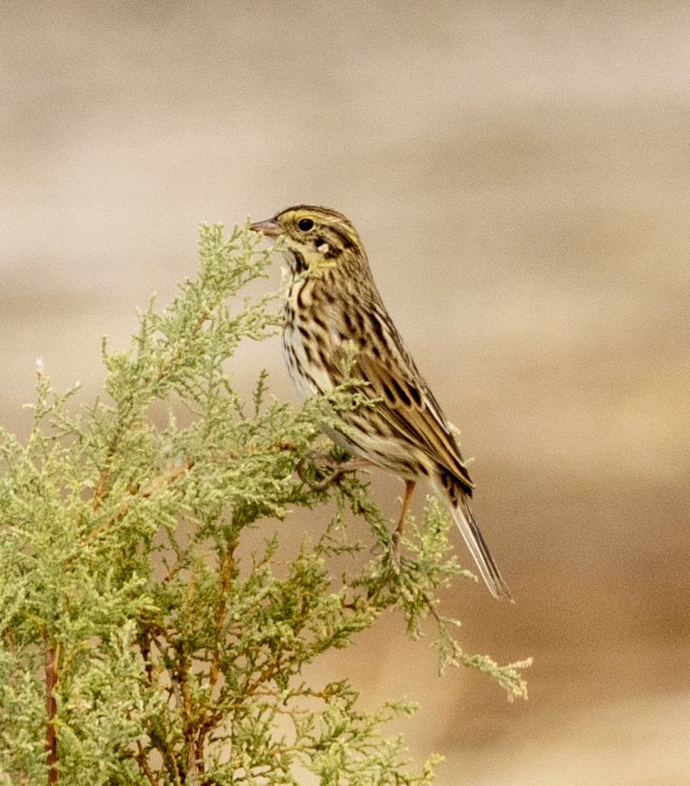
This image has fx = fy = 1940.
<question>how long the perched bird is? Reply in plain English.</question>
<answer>That's around 5.0 in.</answer>
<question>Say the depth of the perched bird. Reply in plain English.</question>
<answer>About 21.6 in from the camera.</answer>
